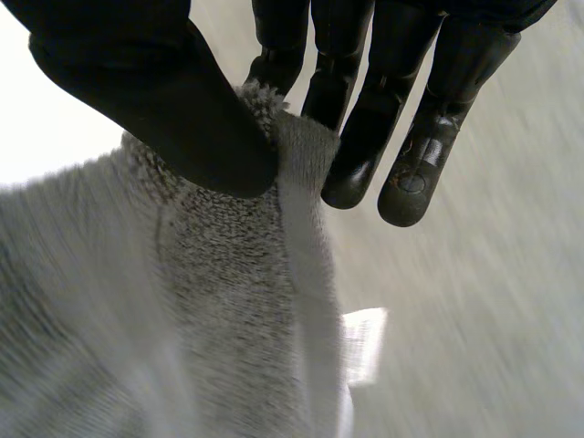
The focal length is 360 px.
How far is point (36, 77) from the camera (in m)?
0.360
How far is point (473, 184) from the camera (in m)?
0.538
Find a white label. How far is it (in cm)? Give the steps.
Position in the image: (363, 345)
Edge pixels: (364, 309), (368, 384)
Apparent size = √((368 - 364)² + (384 - 309)²) = 75 px
Physical size ≈ 13.5 cm
Depth = focal length × physical size / apparent size = 360 × 13.5 / 75 = 64.8 cm
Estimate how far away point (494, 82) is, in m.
0.511
